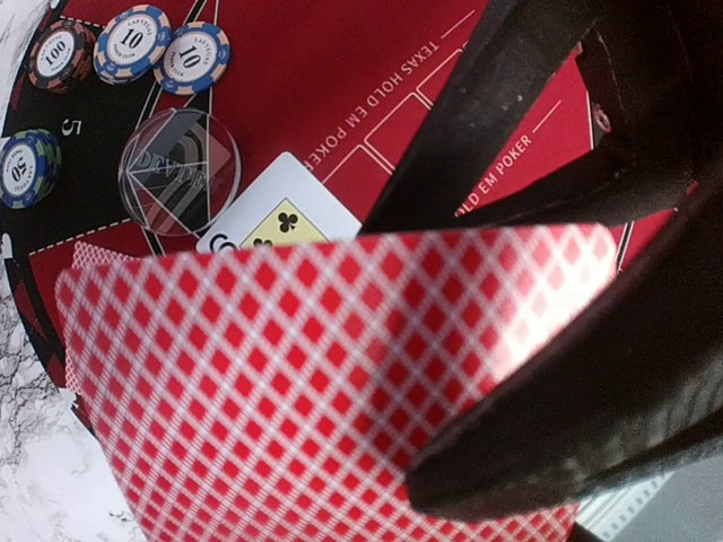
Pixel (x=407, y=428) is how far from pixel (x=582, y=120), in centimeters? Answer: 21.2
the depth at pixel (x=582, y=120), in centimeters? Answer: 18.0
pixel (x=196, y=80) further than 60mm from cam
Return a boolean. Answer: True
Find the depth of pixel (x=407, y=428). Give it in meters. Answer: 0.038
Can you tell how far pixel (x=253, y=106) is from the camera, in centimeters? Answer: 16.1
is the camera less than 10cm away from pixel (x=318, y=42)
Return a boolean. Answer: False
